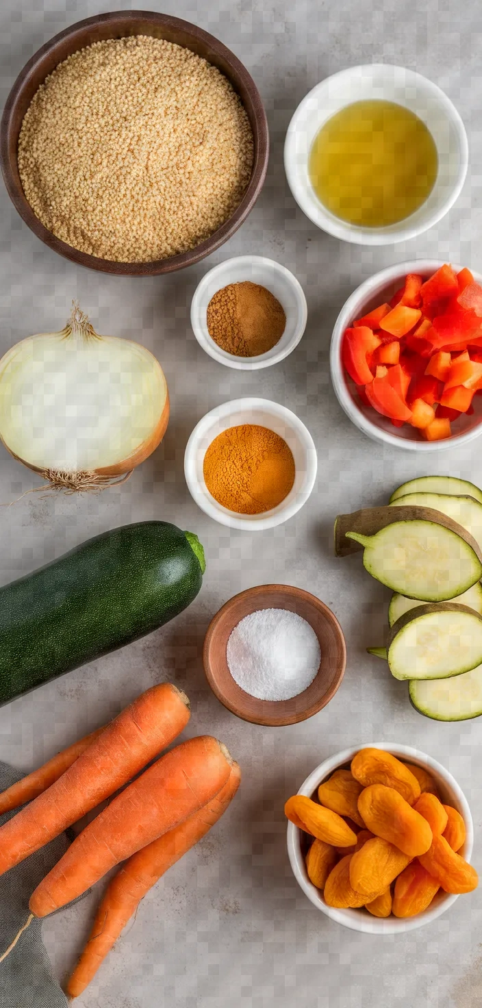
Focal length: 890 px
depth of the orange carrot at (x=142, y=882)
About 18.6 inches.
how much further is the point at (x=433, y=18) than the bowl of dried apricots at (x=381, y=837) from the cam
About 2.7 inches.
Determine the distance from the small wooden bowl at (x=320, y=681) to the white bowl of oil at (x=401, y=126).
About 11.4 inches.
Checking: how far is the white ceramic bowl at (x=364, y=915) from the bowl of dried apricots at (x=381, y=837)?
About 1.7 inches.
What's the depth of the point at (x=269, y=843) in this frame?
About 19.2 inches.
